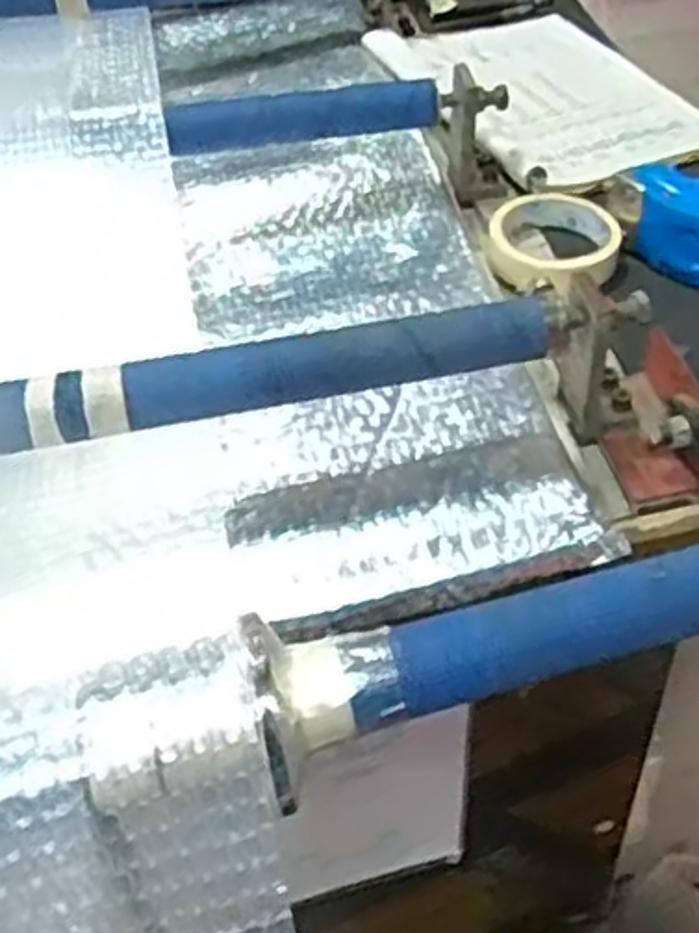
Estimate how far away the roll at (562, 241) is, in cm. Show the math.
Edge pixels: (484, 239), (622, 239)
Physical size ≈ 10.1 cm
Size in pixels = 622 - 484 = 138 px
Focal length ≈ 1070 px
Distance = focal length · physical size / size in pixels = 1070 · 10.1 / 138 = 78.3 cm
